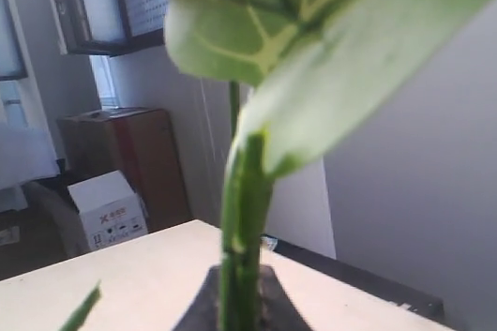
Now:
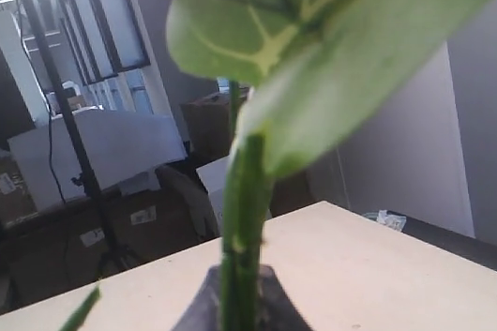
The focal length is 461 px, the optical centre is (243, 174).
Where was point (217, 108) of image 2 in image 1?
[96, 125]
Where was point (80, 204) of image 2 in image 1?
out of view
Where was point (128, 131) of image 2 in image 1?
out of view
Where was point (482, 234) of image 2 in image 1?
[341, 256]
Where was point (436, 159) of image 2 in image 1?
[305, 185]
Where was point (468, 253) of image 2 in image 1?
[328, 272]
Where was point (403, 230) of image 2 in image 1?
[275, 250]
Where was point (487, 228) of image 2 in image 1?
[345, 249]
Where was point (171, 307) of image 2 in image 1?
[16, 328]
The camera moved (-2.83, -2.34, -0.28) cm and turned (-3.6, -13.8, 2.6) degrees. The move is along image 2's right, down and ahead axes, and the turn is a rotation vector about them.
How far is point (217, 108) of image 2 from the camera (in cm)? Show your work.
In image 1: (96, 125)
Lens distortion: small
With the camera's turn undone = (96, 125) rotated by (3.6, 13.8, -2.6) degrees = (208, 102)
Disparity in x = 208 − 217 = -9 px, too small to triangulate
Estimated depth ≈ 198.2 cm
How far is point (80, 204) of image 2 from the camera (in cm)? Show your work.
In image 1: out of view, so can't triangulate
Estimated depth ≈ 181.9 cm
